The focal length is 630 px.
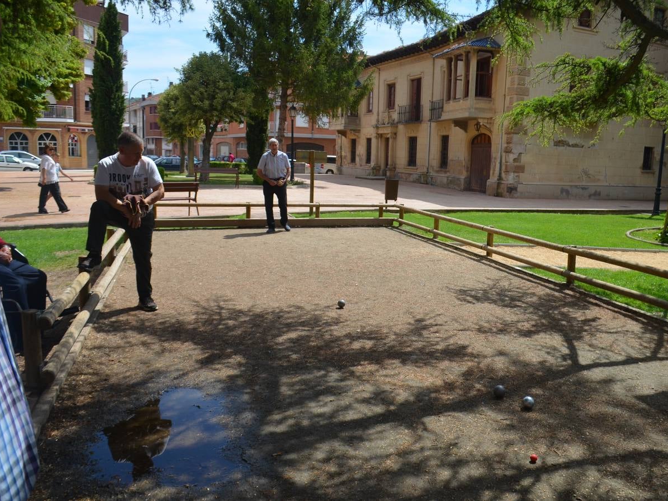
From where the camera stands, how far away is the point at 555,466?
3.60m

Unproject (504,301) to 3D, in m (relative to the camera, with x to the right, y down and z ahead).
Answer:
(2.07, 0.62, 7.65)

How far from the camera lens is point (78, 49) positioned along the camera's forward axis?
14.9 m

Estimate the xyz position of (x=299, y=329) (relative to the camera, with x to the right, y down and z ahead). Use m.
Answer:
(-0.34, 0.79, 6.30)

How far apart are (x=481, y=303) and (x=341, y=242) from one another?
481cm

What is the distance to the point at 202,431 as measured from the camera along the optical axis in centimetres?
403

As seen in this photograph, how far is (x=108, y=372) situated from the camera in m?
5.01

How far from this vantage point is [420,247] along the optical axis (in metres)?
11.7

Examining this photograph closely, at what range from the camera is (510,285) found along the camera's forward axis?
8.59 meters

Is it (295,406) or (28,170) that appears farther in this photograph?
(28,170)

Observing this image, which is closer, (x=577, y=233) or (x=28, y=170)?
(x=577, y=233)

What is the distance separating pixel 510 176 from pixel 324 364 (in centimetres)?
2431

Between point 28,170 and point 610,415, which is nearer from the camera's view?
point 610,415

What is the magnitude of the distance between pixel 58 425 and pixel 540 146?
26.8 metres

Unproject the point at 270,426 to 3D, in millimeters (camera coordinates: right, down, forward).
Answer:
(-411, 1137, 4073)

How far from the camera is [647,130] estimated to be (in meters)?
30.2

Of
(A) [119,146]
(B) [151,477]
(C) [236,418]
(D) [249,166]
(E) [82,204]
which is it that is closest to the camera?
(B) [151,477]

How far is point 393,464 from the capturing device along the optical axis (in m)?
3.58

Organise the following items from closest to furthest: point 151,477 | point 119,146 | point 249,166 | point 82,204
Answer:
point 151,477
point 119,146
point 82,204
point 249,166

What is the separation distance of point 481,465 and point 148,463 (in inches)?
74.8

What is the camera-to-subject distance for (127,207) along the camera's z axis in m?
6.26

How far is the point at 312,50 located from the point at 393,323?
81.4ft

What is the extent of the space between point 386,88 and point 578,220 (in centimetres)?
2352
